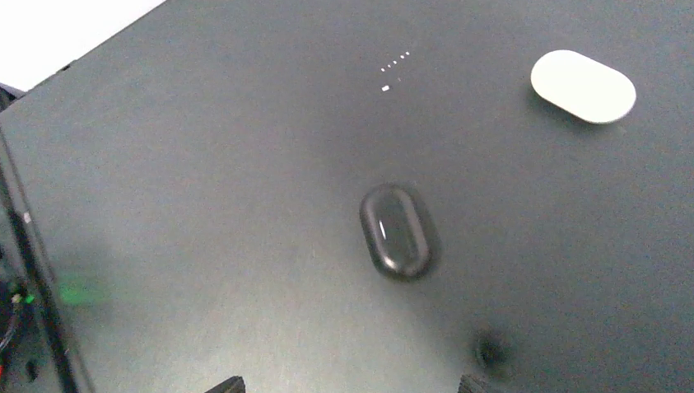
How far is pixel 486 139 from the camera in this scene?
26.7 centimetres

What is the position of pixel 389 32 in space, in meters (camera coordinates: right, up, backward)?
(0.039, 0.150, -0.325)

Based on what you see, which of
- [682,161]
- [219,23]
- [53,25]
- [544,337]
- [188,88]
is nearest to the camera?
[544,337]

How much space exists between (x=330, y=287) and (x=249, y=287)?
0.059m

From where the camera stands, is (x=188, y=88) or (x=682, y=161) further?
(x=188, y=88)

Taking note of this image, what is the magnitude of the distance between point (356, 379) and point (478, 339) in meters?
0.078

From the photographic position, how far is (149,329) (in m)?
0.250

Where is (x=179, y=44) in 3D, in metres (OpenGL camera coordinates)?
(-0.174, 0.158, -0.368)

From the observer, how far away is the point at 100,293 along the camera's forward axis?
26.8cm

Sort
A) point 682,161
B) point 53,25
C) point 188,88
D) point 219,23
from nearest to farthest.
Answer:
point 682,161, point 188,88, point 219,23, point 53,25

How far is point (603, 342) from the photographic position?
205 mm

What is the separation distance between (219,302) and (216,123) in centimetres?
15.8

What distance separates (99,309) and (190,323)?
3.07 inches

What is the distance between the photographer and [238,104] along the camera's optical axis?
32.1 cm

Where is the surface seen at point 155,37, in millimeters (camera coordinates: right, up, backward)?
(-207, 172, -380)

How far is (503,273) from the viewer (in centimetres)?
22.8

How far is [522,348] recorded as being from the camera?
0.210m

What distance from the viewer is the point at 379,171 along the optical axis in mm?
271

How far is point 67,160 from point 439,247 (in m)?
0.343

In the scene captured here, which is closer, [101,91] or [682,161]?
[682,161]

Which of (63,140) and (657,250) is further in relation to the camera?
(63,140)

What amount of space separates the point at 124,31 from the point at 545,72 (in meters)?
0.427

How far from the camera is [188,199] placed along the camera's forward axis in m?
0.289
